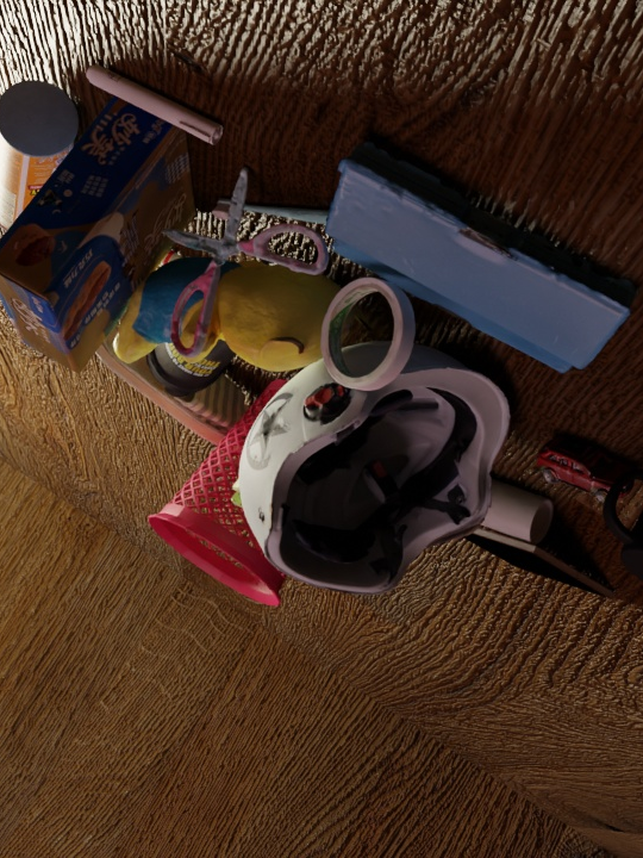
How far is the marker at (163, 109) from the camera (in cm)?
91.4
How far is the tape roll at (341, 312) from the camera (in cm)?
90.7
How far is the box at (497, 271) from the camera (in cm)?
84.8
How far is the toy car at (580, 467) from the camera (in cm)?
101.0
